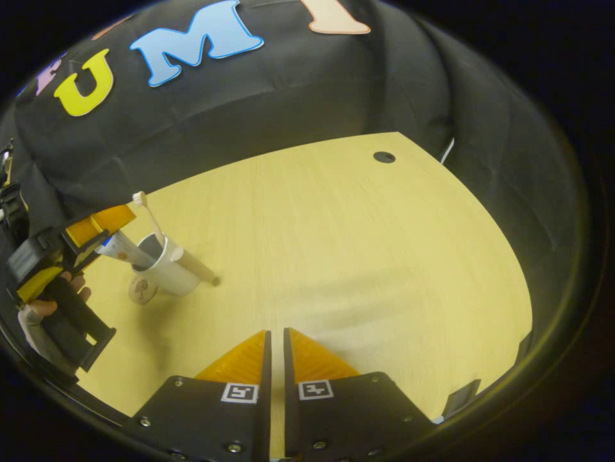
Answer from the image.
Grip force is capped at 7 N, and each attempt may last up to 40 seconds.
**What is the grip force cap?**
The grip force is capped at 7 N.

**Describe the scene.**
A light wood table stands in front of dark cloth with colourful letters on it. A white cup on the left holds a toothbrush and a tube, and a hand-held gripper with orange fingers reaches in beside it. Another pair of orange-tipped jaws is at the bottom of the view.

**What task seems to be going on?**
Two grippers seem to be handling a toothbrush and a tube kept in a cup.

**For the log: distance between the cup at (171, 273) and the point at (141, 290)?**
About 6.1 inches, straight-line.

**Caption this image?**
Grippers near a toothbrush cup

